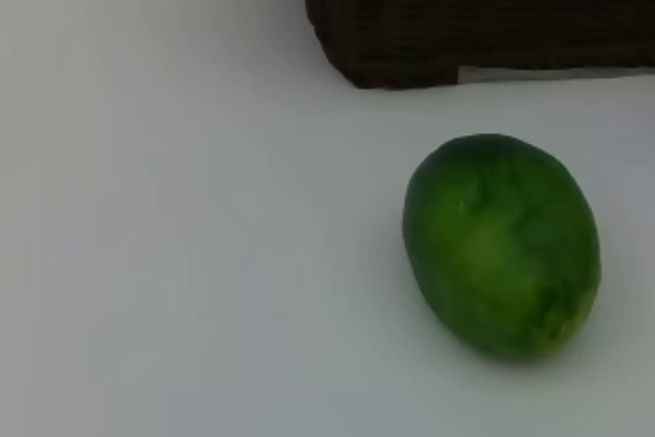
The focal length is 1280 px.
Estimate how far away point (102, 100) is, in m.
0.534
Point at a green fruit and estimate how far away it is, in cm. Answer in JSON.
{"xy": [503, 245], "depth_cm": 42.1}
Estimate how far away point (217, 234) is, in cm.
49.1
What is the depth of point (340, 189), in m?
0.505
